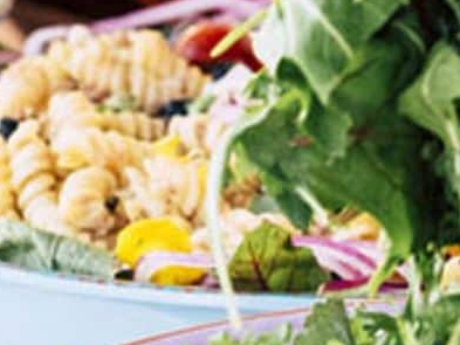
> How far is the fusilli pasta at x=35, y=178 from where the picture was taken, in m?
About 1.59 m.
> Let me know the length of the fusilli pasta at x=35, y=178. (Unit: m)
0.05 m, roughly.
